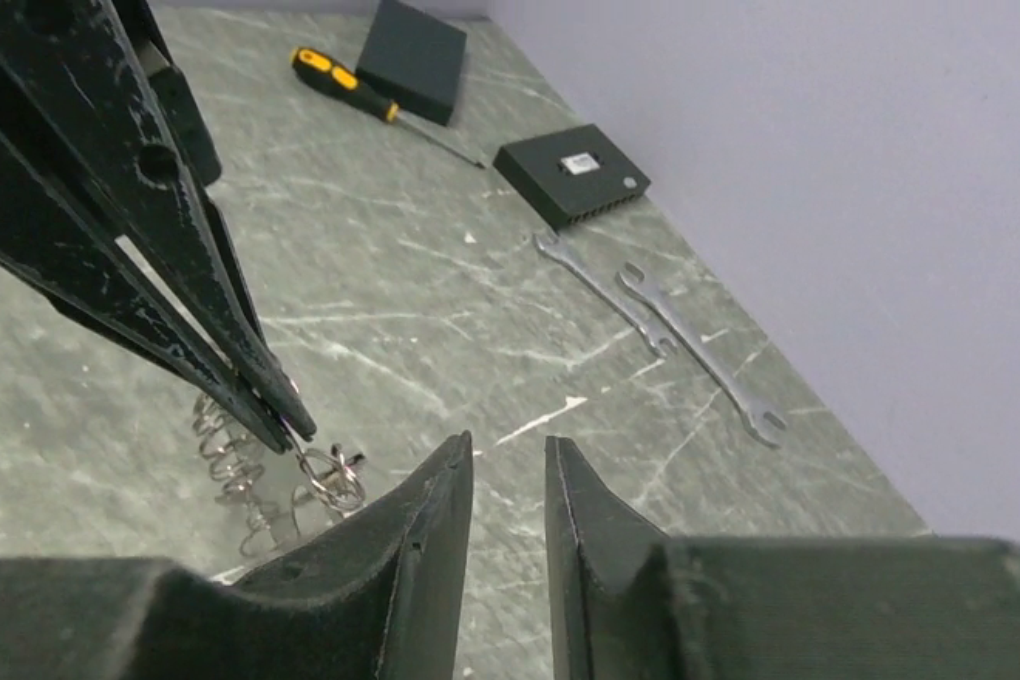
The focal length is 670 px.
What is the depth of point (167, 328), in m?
0.153
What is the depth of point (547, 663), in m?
0.409
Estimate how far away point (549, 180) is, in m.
0.663
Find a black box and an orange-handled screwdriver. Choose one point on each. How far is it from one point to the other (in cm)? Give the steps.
Black box: pixel (411, 57), depth ≈ 68.0 cm
Orange-handled screwdriver: pixel (317, 68), depth ≈ 60.6 cm
Offset across the image ≈ 8.4 cm
Depth offset = 68.0 - 60.6 = 7.4 cm
Straight-line distance = √(offset across the image² + depth offset²) = √(8.4² + 7.4²) = 11.2 cm
